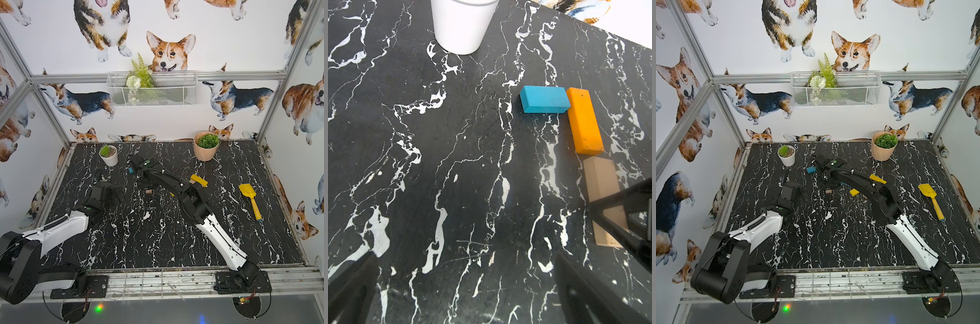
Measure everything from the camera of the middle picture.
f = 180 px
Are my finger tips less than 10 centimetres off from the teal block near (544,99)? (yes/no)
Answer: No.
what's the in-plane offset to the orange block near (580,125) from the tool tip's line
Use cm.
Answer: right 14.2 / up 1.8
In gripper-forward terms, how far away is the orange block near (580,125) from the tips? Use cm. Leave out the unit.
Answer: 15.6
